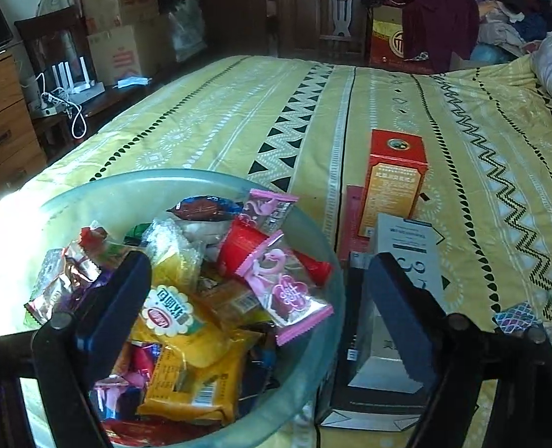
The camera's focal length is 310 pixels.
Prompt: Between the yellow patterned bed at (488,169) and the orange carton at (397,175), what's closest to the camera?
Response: the orange carton

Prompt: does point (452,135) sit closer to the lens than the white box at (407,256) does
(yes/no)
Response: No

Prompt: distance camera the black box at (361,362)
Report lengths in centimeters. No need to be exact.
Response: 21 cm from the camera.

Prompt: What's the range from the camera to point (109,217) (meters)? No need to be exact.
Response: 0.36 m from the camera.

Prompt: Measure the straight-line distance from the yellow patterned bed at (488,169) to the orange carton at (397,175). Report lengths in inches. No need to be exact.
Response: 17 in or so.

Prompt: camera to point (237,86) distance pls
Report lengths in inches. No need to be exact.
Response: I'd estimate 37 in.

